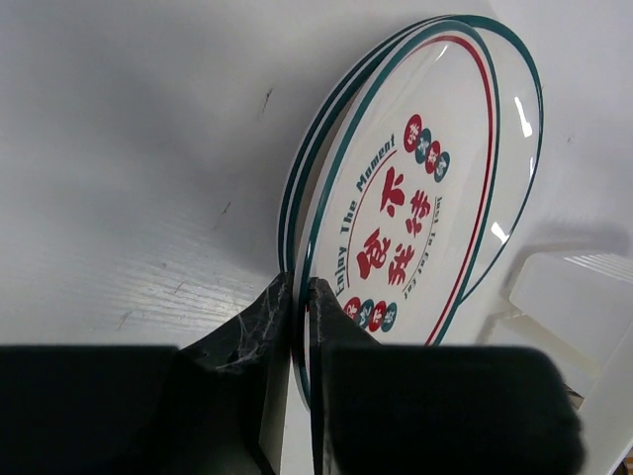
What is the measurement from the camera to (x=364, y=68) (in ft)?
0.527

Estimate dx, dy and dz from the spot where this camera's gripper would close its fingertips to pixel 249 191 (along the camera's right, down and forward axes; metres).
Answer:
(-0.026, -0.041, 0.038)

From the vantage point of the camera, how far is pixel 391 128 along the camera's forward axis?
18.8cm

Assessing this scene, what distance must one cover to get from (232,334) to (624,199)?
0.559 metres

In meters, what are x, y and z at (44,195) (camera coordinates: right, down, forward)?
(-0.100, -0.017, 0.141)

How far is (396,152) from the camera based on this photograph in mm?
197

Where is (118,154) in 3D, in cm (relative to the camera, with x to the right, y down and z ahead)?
(-7.7, -3.3, 14.9)

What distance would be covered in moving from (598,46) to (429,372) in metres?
0.383

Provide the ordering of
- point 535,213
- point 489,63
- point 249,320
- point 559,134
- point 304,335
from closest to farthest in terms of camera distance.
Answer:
point 249,320, point 304,335, point 489,63, point 559,134, point 535,213

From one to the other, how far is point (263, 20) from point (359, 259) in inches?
4.73

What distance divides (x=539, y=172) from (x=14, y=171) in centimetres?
36.1

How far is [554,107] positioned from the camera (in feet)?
1.000

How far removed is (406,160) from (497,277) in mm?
223

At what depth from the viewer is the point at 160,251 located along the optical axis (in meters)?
0.175

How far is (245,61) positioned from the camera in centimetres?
16.1

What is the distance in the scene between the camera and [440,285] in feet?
0.958

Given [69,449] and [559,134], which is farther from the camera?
[559,134]

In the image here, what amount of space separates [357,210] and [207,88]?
86mm

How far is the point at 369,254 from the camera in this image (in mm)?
213

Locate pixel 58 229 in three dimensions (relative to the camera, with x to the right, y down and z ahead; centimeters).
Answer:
(-10.0, -0.5, 14.9)

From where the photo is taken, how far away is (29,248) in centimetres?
14.6

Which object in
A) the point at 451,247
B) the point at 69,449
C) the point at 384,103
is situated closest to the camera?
the point at 69,449

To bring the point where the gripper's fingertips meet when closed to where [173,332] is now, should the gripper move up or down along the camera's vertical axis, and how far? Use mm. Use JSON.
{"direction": "down", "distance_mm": 30}

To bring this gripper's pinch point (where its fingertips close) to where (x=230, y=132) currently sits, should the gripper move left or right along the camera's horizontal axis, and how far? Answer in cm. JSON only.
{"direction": "left", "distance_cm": 3.1}

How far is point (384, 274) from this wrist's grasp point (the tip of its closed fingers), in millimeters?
95

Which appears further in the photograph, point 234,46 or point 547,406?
point 234,46

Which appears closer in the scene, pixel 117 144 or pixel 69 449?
pixel 69 449
